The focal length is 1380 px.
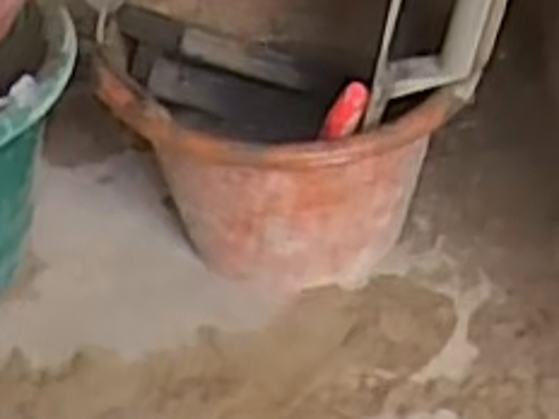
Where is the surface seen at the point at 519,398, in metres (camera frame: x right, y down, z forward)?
(0.152, 0.120, 0.877)

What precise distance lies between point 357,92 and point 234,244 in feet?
0.56

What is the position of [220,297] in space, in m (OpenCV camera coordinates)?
(-0.041, 0.061, 0.958)

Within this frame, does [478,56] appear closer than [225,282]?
Yes

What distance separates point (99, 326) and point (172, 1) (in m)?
0.24

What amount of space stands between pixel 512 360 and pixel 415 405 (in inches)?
2.89

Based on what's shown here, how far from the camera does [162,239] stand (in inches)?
40.10

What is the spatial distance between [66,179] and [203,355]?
0.23 metres

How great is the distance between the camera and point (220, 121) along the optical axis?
3.063ft

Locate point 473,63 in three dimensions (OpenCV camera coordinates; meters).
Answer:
(0.118, -0.088, 0.849)

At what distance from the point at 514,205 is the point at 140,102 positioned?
0.31m

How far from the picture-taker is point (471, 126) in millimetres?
1087

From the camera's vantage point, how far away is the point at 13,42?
0.96 meters

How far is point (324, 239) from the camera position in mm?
911

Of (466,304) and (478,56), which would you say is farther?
(466,304)

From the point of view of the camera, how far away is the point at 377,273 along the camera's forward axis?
38.35 inches

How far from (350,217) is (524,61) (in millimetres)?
299

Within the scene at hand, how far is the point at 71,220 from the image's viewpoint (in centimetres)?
104.2

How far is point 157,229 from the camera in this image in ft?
3.38

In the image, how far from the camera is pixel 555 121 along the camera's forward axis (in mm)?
1078
